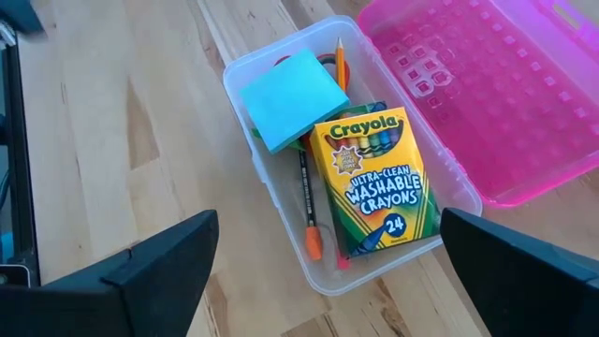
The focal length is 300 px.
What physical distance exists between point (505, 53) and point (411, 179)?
0.17m

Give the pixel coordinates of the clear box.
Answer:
[323, 282]

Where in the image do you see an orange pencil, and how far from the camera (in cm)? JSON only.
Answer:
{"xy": [341, 61], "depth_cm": 26.9}

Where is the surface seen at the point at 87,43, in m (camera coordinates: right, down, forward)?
(-0.268, -0.157, 0.372)

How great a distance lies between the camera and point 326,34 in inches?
11.26

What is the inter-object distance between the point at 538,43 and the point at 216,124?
30.1 centimetres

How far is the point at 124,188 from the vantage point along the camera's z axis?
0.29 m

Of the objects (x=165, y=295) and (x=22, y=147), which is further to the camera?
(x=22, y=147)

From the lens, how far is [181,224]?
0.297 ft

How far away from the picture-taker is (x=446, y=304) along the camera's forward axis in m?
0.22

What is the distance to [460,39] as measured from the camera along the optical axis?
0.948 ft

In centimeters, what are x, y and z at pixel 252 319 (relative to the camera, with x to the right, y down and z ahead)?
(-4.0, 11.6, 23.4)

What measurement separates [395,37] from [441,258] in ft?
0.69

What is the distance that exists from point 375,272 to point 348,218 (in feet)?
0.14

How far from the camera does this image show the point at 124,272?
62 mm

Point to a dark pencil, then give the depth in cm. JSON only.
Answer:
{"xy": [306, 202], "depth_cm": 25.6}

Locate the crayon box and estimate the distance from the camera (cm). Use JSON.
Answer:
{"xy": [378, 183], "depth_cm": 21.2}

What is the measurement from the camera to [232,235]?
0.852ft

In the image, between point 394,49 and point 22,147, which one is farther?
point 22,147

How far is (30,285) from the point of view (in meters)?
0.26

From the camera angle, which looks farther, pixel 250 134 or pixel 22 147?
pixel 22 147
